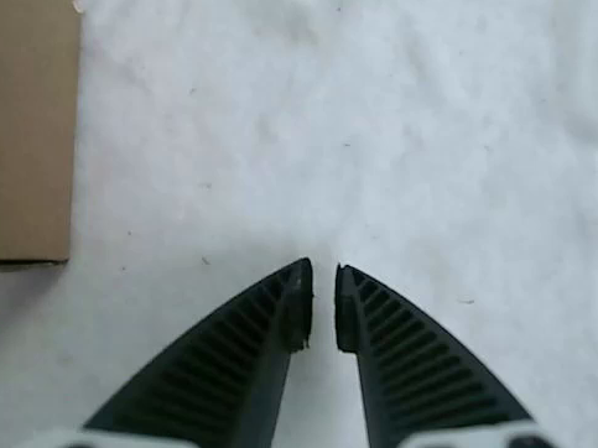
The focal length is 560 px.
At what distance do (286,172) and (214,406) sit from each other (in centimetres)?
6.9

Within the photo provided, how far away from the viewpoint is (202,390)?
3.75 inches

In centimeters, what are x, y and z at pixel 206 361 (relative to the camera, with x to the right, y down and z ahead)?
(-1.6, 2.4, 10.2)

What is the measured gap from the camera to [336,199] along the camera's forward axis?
14.4cm

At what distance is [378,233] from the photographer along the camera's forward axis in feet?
0.471

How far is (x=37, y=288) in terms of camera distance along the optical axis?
0.484 ft

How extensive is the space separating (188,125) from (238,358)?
6.9 cm

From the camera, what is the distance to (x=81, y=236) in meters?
0.148

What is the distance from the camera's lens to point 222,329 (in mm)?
111

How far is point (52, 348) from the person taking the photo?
0.146m

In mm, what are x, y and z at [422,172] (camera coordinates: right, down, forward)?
(32, -13, 143)

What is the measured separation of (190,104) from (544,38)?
96 mm

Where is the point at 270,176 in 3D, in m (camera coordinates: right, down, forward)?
(-0.007, -0.012, 0.145)

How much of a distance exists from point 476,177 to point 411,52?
3.8 centimetres

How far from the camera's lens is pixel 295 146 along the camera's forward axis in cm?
14.5

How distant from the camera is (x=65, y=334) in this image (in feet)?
0.480

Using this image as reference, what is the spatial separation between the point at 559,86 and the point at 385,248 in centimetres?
6.3

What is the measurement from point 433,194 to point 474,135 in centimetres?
1.9
